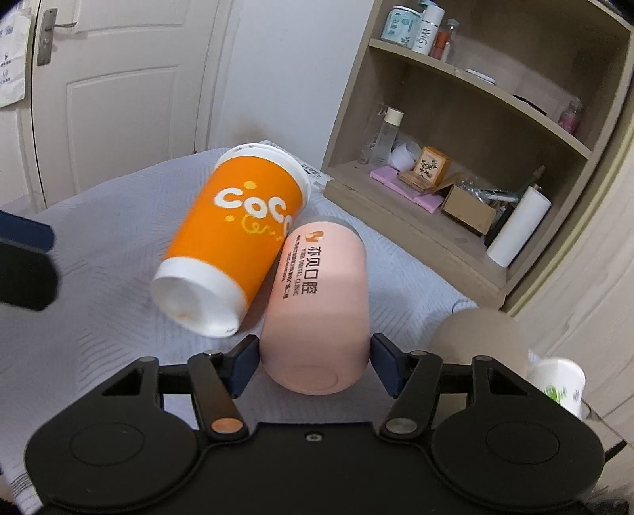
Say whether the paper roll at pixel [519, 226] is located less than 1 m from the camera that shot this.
Yes.
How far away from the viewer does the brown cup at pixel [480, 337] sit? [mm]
Around 151 mm.
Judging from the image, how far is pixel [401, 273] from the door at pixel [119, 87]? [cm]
Looks like 117.8 cm.
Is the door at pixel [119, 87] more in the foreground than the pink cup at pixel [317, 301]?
No.
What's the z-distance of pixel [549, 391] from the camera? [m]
That's 0.149 m.
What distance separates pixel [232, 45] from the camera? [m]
About 0.995 m from the camera.
